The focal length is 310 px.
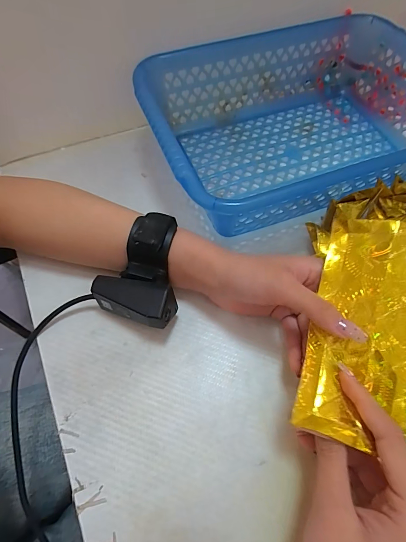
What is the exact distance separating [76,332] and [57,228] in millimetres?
92

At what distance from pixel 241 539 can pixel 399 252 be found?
223 millimetres

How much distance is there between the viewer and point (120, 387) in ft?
0.856

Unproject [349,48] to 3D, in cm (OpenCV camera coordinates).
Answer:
(19.8, -29.5, 41.6)

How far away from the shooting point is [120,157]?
1.323 ft

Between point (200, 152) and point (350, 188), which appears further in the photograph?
point (200, 152)

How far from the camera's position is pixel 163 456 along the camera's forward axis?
0.769 feet

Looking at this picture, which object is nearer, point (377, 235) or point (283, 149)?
point (377, 235)

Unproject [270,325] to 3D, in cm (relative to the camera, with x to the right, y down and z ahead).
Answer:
(6.3, 5.1, 28.3)

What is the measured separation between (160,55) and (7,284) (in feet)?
3.571

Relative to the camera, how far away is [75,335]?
0.928 feet

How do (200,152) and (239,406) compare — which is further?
(200,152)

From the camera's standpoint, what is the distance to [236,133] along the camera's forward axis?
0.413 m

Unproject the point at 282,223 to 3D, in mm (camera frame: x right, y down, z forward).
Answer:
(88, -50, 336)

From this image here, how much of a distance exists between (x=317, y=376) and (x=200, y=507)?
0.411 ft

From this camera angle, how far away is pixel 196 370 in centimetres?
26.8

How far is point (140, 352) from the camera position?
277 mm

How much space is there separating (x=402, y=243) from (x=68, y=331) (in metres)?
0.278

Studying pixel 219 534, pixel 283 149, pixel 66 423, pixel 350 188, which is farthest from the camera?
pixel 283 149

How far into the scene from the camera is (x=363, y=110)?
1.404ft

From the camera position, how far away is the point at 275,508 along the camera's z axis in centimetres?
21.5

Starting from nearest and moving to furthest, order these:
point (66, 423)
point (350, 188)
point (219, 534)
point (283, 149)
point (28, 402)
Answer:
point (219, 534)
point (66, 423)
point (350, 188)
point (28, 402)
point (283, 149)

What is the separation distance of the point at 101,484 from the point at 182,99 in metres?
0.405
